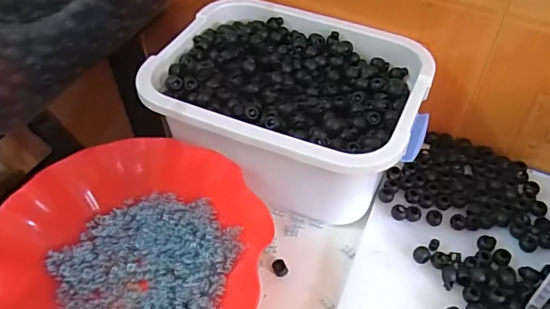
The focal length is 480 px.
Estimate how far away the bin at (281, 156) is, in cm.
48.2
